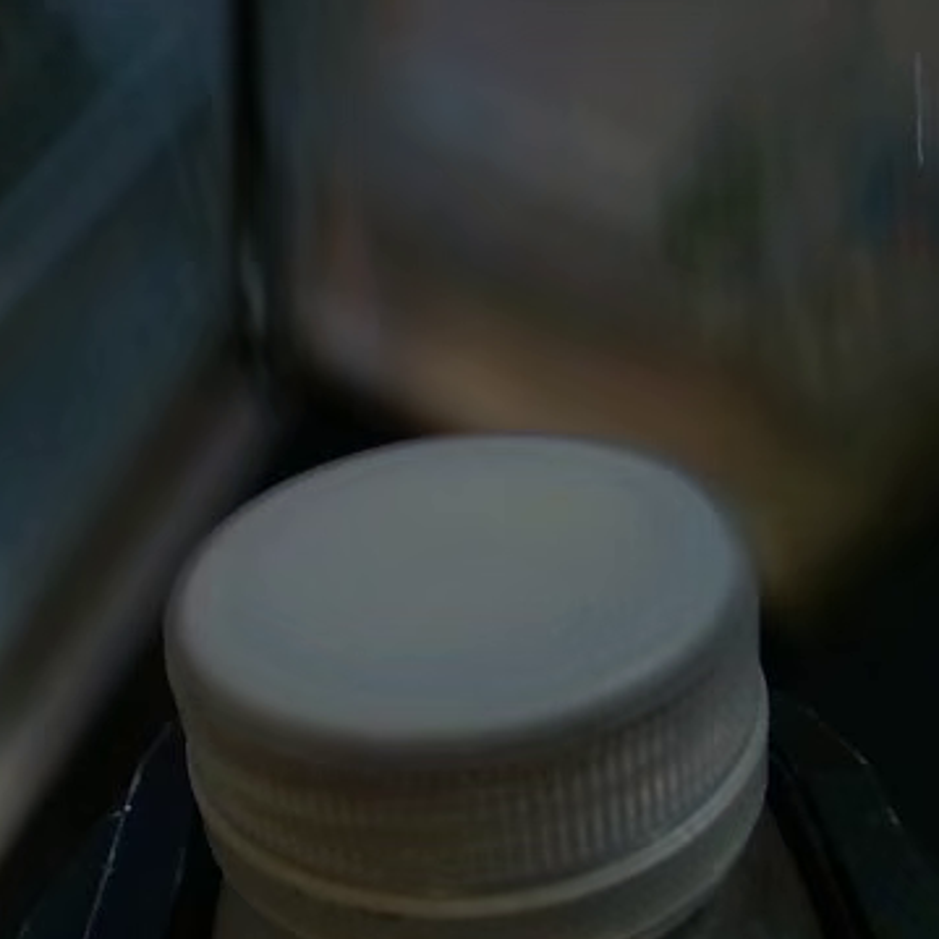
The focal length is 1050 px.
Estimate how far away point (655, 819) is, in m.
0.06
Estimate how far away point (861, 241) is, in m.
0.44
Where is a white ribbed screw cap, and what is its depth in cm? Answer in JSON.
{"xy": [469, 678], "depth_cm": 6.0}
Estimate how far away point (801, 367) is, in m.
0.52
